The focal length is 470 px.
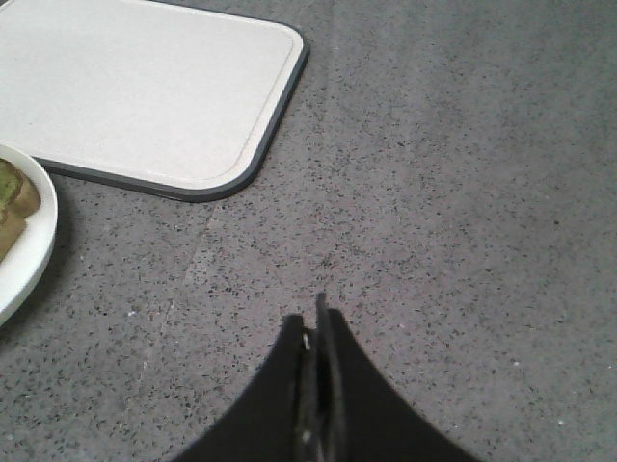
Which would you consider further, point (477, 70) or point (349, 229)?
point (477, 70)

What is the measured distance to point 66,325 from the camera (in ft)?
0.875

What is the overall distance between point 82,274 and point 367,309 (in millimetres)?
173

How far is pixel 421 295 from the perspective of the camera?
0.291 meters

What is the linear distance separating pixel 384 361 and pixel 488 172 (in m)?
0.179

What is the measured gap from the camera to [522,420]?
24.6cm

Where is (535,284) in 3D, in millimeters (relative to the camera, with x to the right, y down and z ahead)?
(144, 40, 300)

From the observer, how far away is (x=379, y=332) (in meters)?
0.273

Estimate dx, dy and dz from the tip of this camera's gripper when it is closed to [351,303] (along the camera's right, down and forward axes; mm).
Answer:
(25, 18, 168)

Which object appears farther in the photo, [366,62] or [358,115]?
[366,62]

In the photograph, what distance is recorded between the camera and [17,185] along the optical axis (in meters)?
0.304

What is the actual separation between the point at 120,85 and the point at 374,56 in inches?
9.17

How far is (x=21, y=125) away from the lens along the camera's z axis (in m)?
0.361

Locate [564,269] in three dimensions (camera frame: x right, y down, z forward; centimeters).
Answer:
(16.6, 3.2, 30.8)

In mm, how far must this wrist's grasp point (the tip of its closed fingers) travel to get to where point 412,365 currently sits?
163

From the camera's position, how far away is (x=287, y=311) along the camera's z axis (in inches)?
10.99

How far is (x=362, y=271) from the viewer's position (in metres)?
0.299

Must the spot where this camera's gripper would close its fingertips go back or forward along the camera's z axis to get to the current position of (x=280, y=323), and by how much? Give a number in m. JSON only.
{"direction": "forward", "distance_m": 0.157}

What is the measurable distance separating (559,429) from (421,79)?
1.006ft

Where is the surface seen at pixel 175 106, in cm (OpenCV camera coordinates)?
(-10.5, -9.2, 38.5)

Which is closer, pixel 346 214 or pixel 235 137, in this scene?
pixel 346 214

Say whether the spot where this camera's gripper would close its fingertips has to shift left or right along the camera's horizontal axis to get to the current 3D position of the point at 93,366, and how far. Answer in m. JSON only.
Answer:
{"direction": "left", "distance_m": 0.115}

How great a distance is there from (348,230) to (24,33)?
360 mm

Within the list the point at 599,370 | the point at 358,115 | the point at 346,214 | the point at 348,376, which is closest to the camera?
the point at 348,376

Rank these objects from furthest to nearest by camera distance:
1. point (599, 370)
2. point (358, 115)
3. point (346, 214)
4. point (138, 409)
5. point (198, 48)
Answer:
point (198, 48) > point (358, 115) > point (346, 214) > point (599, 370) > point (138, 409)

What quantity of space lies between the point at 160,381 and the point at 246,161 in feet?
0.538

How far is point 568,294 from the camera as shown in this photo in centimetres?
29.7
